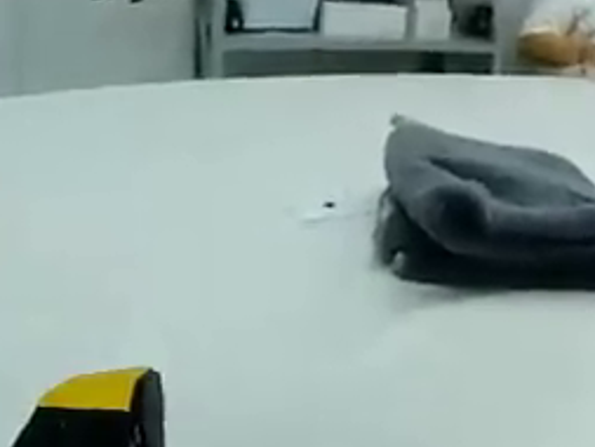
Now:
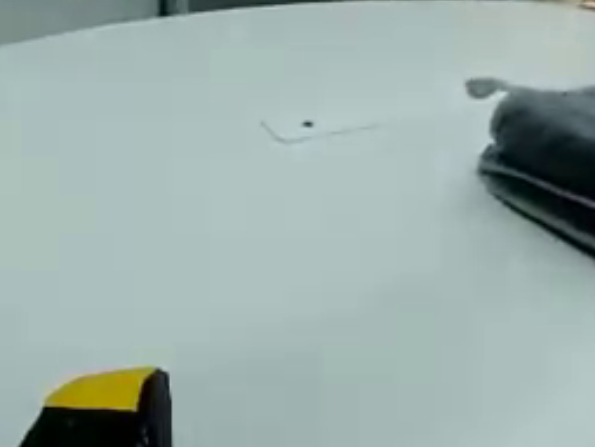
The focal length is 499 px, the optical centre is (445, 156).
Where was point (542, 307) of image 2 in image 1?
[531, 393]
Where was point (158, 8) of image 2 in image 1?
[193, 65]
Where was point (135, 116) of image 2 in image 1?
[162, 182]
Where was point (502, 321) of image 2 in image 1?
[491, 405]
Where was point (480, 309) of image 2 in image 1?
[472, 393]
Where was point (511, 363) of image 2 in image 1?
[495, 445]
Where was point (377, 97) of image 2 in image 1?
hidden
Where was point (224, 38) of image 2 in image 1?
[253, 108]
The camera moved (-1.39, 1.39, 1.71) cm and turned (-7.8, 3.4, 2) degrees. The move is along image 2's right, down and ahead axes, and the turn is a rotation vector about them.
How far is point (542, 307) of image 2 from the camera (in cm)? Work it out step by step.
Same point in image 1: (531, 393)
Lens distortion: too large to triangulate
Depth ≈ 23.7 cm
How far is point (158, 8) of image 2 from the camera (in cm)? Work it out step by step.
Same point in image 1: (193, 65)
Lens distortion: too large to triangulate
Depth ≈ 214.6 cm
